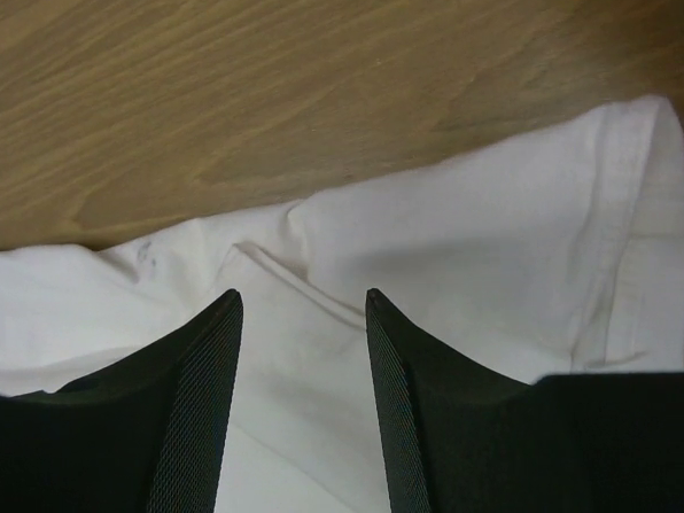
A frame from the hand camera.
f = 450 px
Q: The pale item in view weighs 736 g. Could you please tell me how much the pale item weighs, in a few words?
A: It weighs 736 g
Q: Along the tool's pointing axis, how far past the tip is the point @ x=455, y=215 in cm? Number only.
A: 6
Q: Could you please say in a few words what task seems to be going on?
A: Picking up or folding white fabric
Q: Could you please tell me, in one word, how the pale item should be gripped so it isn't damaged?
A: Gently
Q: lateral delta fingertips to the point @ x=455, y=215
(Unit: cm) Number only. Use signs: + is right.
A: 7
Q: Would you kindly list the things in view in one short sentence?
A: There is a white cloth or garment on a brown wooden surface, with two black gripper fingers in front.
